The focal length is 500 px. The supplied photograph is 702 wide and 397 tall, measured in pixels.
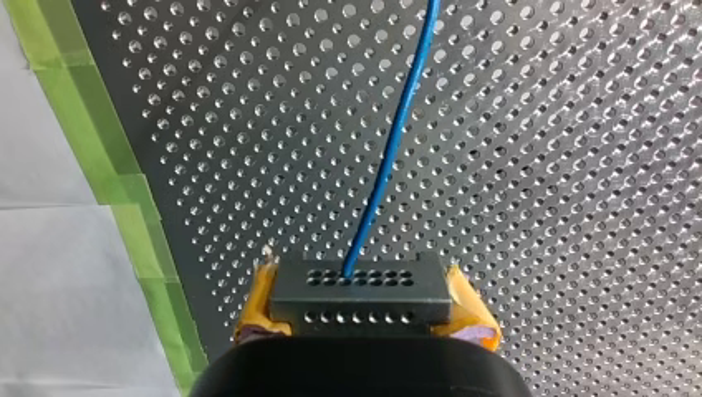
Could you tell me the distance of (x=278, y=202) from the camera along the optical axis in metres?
0.43

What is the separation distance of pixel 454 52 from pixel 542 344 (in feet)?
0.99

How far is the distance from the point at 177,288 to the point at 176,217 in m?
0.08

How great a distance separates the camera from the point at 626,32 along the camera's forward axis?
345 mm

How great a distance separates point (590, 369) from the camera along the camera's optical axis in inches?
19.90

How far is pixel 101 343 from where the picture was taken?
53.8 cm

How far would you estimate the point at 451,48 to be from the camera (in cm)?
35.6

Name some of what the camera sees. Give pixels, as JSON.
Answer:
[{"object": "connector", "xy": [361, 293]}]

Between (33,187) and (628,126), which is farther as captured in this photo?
(33,187)

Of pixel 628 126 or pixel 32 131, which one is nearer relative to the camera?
pixel 628 126

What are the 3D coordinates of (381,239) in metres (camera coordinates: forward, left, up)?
(0.440, -0.025, -0.024)

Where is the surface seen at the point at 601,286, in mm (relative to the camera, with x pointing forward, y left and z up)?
(454, -226, -68)

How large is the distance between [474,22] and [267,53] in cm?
14.9

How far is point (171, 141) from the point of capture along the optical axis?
40.5cm

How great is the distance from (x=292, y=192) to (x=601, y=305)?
0.996ft

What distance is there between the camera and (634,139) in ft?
1.26

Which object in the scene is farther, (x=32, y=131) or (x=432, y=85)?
(x=32, y=131)

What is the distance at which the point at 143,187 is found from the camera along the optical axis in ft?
1.40
